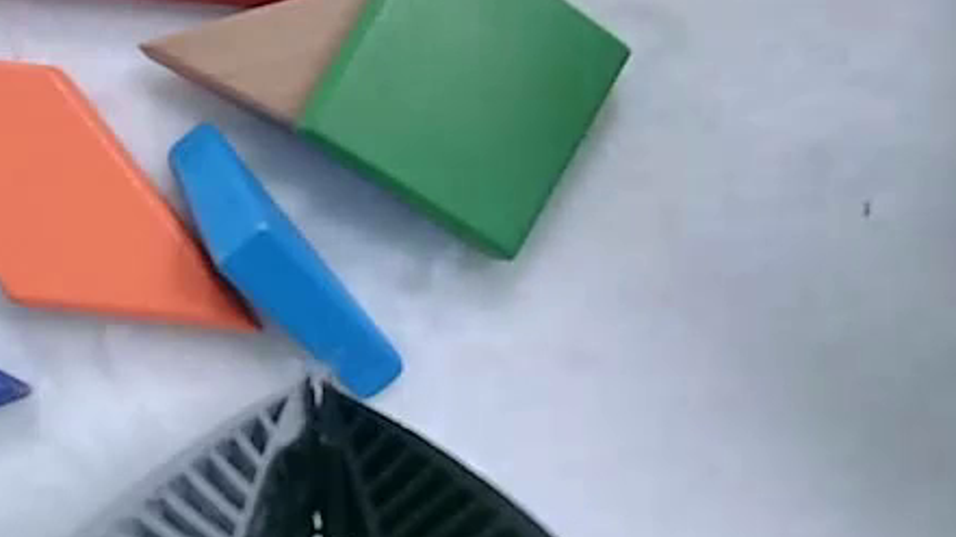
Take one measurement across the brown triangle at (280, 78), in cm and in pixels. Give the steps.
Actual size: about 1.8 cm
Opposite edges: (260, 8), (294, 124)
Apparent size = sqrt((294 - 260)^2 + (124 - 8)^2) = 121 px
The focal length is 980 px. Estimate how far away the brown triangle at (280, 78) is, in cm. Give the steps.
Distance from the camera = focal length * actual size / apparent size = 980 * 1.8 / 121 = 14.6 cm
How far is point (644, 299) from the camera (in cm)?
14.1
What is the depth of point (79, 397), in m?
0.144
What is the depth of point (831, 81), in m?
0.145
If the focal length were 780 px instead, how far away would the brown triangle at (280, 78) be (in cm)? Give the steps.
Distance from the camera = focal length * actual size / apparent size = 780 * 1.8 / 121 = 11.6 cm
